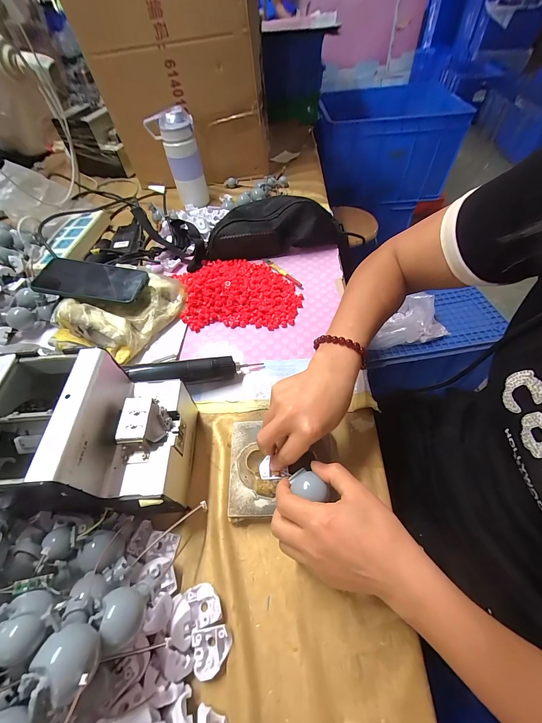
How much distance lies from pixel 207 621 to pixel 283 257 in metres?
0.572

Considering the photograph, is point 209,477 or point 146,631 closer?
point 146,631

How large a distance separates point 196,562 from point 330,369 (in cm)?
24.0

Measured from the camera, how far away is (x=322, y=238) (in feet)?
1.968

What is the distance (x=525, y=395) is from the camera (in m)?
0.225

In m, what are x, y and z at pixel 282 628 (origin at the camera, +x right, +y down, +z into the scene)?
(0.010, 0.240, 0.257)

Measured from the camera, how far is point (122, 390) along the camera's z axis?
0.324 metres

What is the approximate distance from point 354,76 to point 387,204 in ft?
2.920

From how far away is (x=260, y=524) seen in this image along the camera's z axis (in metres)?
0.308

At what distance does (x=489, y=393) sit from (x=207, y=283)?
1.550ft

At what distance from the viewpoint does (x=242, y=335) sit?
47.4 centimetres

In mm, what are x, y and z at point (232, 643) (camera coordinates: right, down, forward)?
(-33, 248, 251)

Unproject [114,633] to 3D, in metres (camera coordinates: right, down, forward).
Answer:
(-0.110, 0.191, 0.201)

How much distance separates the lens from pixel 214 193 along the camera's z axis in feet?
2.840

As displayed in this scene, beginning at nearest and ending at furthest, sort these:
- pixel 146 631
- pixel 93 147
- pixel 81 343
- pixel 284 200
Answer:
pixel 146 631 < pixel 81 343 < pixel 284 200 < pixel 93 147

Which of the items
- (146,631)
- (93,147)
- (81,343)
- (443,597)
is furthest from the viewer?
(93,147)

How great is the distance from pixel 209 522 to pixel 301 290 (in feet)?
1.297

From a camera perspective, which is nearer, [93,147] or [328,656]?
[328,656]

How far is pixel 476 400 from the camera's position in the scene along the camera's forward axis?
1.333ft

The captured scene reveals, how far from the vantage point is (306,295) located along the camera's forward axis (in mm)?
520

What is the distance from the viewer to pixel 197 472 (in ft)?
1.107

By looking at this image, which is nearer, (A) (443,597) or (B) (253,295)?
(A) (443,597)

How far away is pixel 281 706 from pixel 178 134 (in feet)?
3.280
